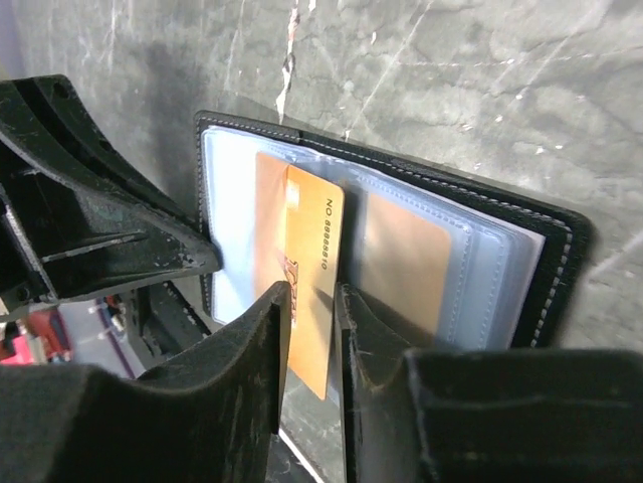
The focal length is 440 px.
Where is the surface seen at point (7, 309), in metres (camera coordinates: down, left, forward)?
(0.030, 0.139, 0.195)

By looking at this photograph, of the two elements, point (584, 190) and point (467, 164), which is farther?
point (467, 164)

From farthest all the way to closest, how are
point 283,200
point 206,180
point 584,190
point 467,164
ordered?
point 206,180 > point 283,200 > point 467,164 > point 584,190

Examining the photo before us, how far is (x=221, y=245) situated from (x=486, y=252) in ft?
0.436

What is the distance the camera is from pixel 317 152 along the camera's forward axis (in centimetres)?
15.2

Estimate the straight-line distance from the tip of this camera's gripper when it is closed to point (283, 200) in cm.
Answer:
3.7

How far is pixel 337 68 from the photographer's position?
14.4cm

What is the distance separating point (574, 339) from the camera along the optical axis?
106mm

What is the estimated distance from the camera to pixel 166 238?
0.666ft

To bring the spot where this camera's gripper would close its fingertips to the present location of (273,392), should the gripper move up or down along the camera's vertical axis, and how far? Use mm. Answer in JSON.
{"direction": "down", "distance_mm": 21}

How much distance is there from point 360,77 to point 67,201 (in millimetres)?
148

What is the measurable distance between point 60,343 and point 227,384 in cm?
82.2

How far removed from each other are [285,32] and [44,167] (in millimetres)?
116

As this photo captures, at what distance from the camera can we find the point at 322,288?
0.515 ft

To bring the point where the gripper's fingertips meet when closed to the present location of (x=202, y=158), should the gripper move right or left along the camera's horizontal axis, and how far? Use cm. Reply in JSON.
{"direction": "left", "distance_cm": 5.3}

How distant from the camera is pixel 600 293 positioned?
99mm

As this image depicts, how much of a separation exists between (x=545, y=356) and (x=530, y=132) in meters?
0.083

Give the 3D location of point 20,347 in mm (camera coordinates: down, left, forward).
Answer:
(298, 848, 1236)

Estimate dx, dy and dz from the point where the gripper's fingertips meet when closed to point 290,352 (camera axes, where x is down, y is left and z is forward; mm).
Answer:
(29, 10, 35)

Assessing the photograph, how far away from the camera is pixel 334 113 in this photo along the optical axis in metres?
0.150

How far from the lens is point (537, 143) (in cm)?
10.2

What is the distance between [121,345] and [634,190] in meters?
0.474

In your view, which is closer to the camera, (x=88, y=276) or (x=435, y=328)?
(x=435, y=328)

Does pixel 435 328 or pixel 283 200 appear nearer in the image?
pixel 435 328

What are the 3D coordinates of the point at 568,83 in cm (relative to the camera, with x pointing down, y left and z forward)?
(-3.5, -5.4, 9.3)

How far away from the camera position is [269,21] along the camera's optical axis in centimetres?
16.5

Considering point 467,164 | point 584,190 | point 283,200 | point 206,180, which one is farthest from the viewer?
point 206,180
